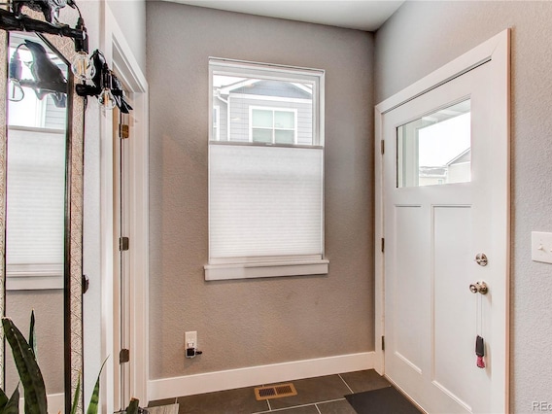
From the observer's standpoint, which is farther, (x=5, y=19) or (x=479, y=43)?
(x=479, y=43)

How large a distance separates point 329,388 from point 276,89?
2.19 meters

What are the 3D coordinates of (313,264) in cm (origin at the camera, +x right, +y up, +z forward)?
(28, -43, 225)

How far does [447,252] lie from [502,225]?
396mm

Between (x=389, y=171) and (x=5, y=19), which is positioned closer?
(x=5, y=19)

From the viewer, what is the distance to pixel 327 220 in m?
2.29

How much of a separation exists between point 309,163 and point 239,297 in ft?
3.62

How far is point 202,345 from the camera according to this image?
211cm

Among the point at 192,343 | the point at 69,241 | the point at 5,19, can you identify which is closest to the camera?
the point at 5,19

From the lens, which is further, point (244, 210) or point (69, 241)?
point (244, 210)

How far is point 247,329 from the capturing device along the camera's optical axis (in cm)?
217

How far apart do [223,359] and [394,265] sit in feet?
4.54

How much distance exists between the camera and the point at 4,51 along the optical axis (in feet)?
2.24

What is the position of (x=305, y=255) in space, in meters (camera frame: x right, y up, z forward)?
(0.23, -0.36, 2.28)

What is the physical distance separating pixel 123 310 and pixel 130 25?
164 cm

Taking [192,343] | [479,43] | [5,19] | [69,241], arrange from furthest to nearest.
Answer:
[192,343] > [479,43] > [69,241] > [5,19]

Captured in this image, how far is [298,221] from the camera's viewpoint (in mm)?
2258

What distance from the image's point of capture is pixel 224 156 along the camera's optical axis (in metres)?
2.14

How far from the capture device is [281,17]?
7.20ft

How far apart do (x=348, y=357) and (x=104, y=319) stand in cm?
179

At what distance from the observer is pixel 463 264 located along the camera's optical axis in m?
1.58

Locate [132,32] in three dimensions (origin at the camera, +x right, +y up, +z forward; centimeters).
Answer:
(-79, 97, 170)

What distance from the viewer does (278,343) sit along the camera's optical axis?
222cm
